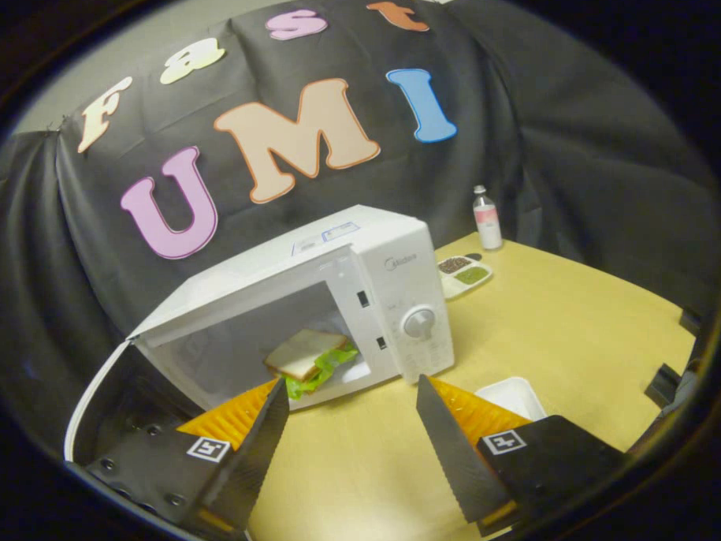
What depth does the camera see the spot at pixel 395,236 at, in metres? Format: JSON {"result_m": 0.257}
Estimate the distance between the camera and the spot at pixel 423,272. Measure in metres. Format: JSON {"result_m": 0.276}
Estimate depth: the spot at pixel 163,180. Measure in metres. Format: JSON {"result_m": 0.487}
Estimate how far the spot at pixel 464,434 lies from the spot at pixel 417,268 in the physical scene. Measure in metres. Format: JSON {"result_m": 0.215}
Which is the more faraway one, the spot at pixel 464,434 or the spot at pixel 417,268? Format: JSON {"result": "spot at pixel 417,268"}
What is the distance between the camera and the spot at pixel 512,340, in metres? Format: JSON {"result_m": 0.342}
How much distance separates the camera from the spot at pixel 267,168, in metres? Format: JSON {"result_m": 0.553}
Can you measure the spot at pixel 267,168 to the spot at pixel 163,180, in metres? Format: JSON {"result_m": 0.311}
